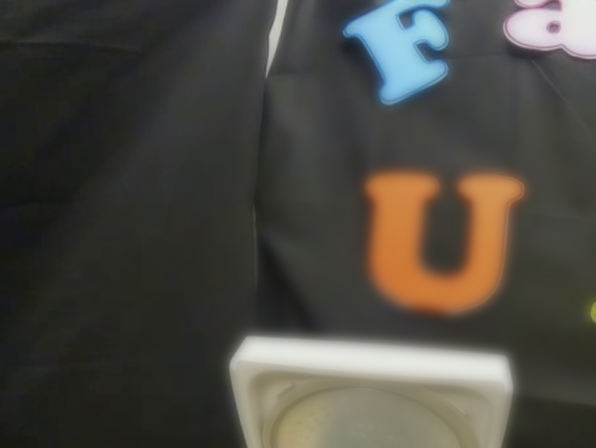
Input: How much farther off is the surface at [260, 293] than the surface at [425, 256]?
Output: 176 mm
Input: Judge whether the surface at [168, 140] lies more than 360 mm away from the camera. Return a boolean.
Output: true
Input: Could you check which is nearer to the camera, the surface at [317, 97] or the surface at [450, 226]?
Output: the surface at [450, 226]
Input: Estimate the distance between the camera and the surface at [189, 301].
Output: 834 mm
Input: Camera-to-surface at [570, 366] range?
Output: 556 mm
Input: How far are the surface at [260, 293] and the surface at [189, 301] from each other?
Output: 170 mm
